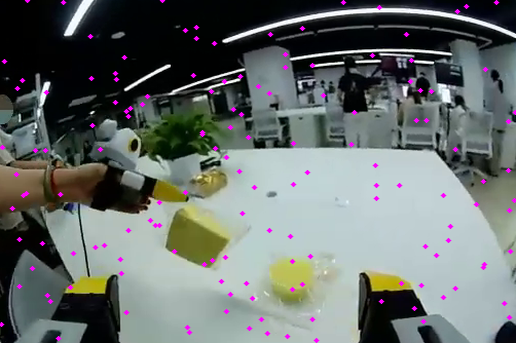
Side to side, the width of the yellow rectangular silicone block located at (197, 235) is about 8.2 centimeters.
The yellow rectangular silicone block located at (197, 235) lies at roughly 29.0 centimeters from the camera.
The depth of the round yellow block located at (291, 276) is 32.4 centimeters.
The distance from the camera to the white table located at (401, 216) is 43.0 centimeters.
